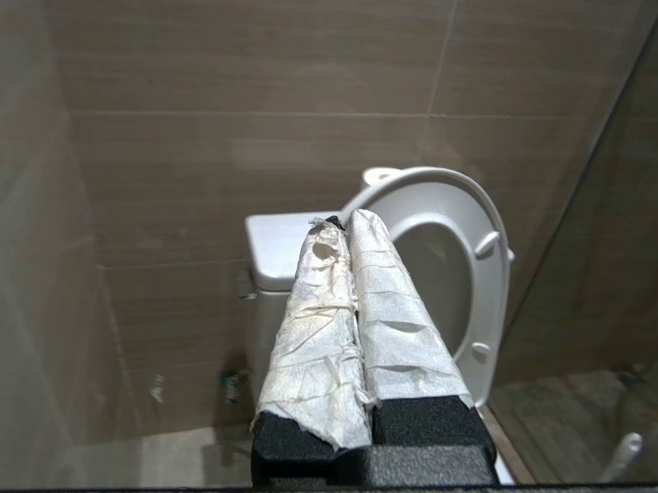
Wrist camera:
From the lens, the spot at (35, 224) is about 53.7 centimeters away.
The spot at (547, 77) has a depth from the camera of 86.0 centimeters.
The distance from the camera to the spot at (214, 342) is 107.0 centimeters.
